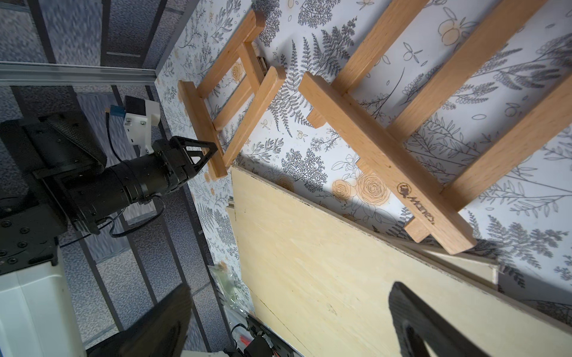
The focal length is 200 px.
What would it take, sideways and vertically, for the arm to point at the back easel at pixel (261, 84)?
Answer:
3.9cm left and 7.5cm up, then it's aligned.
How much further along its pointing direction must the tool tip go to reach the level of the back easel at pixel (261, 84)?
Answer:
22.7cm from the fingertips.
